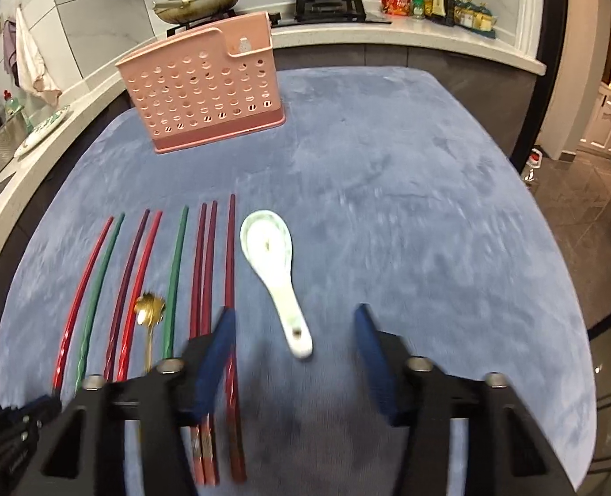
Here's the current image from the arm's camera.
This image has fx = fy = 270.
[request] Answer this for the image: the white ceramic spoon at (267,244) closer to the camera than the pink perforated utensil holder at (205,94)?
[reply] Yes.
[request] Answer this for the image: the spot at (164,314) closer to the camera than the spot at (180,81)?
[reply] Yes.
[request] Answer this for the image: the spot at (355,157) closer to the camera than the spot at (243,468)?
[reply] No.
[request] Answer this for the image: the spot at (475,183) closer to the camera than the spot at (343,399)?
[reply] No.
